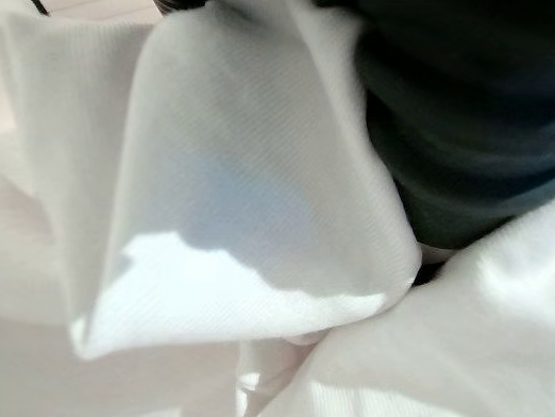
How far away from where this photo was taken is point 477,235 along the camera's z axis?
0.196 feet

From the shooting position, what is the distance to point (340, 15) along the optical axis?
0.161 feet

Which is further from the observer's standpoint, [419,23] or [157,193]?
[157,193]

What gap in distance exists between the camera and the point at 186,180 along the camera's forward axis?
0.063 meters

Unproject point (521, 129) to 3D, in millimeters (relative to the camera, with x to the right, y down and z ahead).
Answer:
(33, -11, 43)

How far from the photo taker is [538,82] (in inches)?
1.54

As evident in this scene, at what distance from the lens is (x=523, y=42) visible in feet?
0.119

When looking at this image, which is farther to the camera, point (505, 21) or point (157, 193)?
point (157, 193)

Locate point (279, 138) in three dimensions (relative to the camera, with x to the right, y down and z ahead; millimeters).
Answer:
(0, -13, 61)

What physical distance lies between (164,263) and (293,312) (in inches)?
1.06

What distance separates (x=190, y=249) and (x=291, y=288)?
0.069 ft

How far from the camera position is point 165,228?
65mm

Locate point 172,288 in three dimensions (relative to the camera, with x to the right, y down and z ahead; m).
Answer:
(-0.020, 0.016, 0.067)

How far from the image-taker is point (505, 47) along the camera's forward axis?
38mm

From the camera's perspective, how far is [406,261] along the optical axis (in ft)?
0.197

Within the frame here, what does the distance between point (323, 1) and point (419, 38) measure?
1.6 cm

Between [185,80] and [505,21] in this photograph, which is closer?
[505,21]

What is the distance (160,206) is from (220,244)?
0.013 metres

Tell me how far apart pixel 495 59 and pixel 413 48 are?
0.035 ft

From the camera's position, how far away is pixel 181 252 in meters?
0.066
